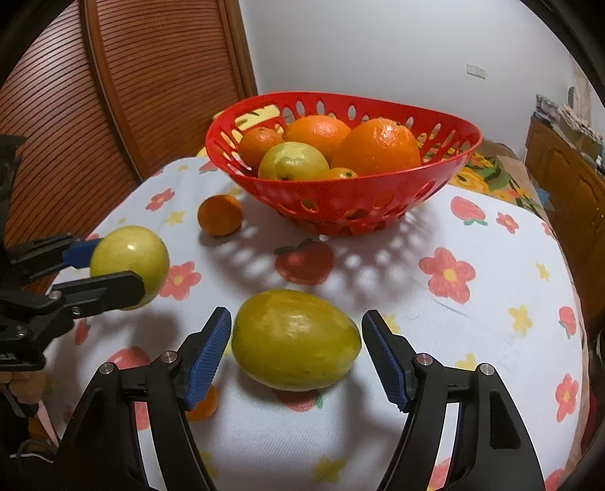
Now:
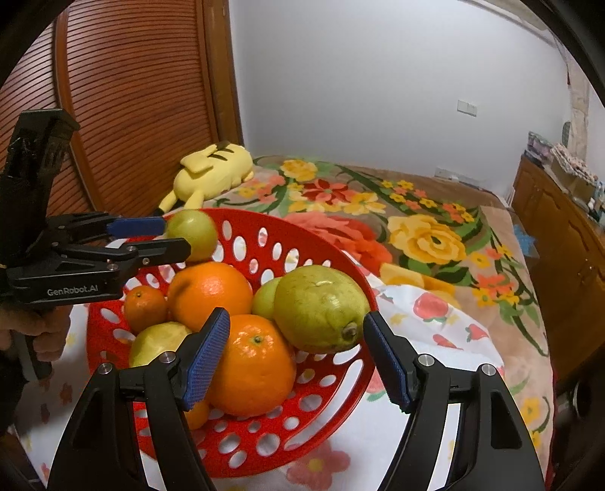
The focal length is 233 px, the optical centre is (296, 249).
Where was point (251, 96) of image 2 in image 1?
[266, 67]
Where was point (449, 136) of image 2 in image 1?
[461, 97]
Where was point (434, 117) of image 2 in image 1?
[446, 79]
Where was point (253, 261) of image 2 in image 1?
hidden
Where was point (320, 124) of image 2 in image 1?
[337, 89]
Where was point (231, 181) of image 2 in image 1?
hidden
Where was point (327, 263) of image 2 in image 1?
[411, 119]
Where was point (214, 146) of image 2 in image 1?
hidden
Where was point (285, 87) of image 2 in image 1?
[300, 55]
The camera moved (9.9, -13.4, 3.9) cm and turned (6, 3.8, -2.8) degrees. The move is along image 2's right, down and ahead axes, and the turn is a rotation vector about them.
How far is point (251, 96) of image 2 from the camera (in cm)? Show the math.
Same point in image 1: (266, 67)
Lens distortion: too large to triangulate
Depth ≈ 176.2 cm
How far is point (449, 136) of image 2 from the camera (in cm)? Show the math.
Same point in image 1: (461, 97)
Lens distortion: too large to triangulate
Depth ≈ 134.6 cm
